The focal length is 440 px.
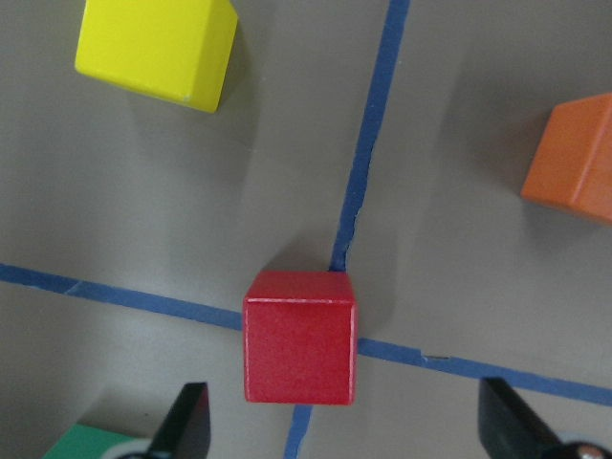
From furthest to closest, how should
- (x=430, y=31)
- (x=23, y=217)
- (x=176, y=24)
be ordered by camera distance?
1. (x=23, y=217)
2. (x=430, y=31)
3. (x=176, y=24)

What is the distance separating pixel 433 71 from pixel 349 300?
0.398ft

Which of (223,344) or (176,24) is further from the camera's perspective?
(223,344)

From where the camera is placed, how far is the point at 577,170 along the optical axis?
0.183 metres

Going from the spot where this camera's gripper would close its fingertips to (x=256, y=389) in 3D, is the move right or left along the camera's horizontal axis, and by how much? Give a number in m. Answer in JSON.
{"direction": "left", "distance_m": 0.034}

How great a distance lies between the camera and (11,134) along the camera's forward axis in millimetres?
231

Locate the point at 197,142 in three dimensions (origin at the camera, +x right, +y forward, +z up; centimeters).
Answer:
(-5.7, 22.9, 4.5)

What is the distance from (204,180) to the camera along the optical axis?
0.761 ft

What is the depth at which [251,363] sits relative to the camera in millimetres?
194

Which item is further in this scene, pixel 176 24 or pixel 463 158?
pixel 463 158

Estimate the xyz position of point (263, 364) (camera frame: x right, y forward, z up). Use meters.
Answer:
(-0.019, 0.194, -0.059)

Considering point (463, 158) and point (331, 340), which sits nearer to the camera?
point (331, 340)

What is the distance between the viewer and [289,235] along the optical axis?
9.26 inches

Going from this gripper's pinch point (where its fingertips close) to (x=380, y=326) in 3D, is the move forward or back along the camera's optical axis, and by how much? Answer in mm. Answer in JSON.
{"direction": "forward", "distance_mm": 81}

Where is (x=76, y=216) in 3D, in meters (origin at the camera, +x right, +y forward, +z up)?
(-0.123, 0.237, 0.007)

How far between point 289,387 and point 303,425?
0.071 m

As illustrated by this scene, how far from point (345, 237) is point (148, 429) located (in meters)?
0.158

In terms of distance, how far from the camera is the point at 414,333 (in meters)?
0.241

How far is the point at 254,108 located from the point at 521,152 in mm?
137

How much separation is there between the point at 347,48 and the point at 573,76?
11.2 centimetres

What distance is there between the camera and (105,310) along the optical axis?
0.802 feet

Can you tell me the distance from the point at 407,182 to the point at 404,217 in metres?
0.018

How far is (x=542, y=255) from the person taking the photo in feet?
0.764

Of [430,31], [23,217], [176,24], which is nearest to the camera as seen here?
[176,24]

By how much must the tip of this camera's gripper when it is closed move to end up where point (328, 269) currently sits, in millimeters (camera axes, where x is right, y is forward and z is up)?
(-1, 78, 36)

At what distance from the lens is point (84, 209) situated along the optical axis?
236 mm

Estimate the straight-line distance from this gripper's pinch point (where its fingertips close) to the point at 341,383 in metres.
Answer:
0.035
